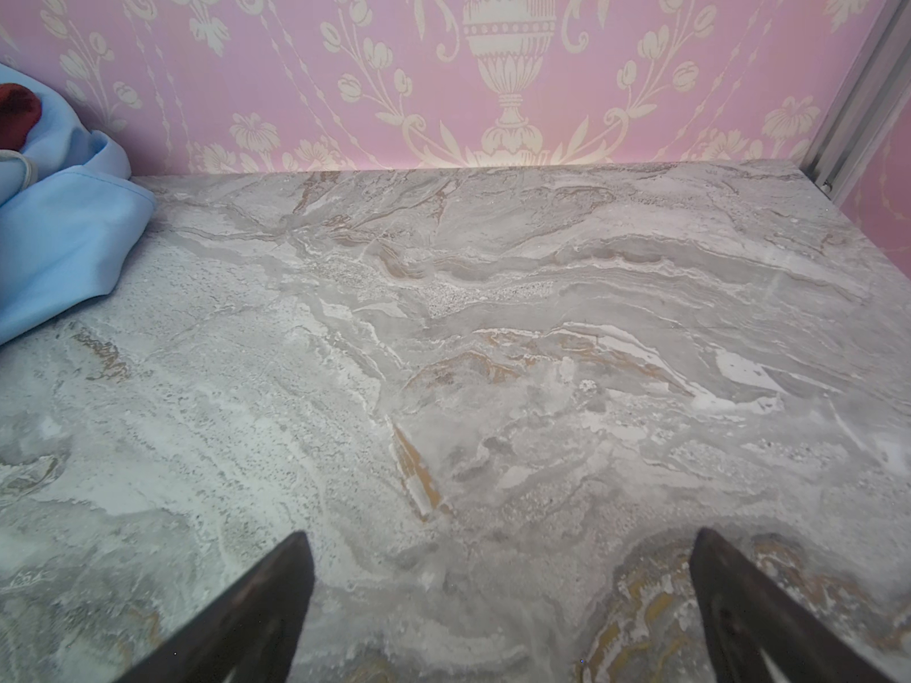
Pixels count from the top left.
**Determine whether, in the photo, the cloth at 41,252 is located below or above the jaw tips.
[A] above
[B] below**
A

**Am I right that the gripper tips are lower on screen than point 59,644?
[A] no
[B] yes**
A

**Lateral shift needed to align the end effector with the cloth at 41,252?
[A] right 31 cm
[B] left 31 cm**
B

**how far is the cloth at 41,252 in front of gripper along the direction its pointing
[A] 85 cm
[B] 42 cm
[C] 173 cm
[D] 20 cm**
D

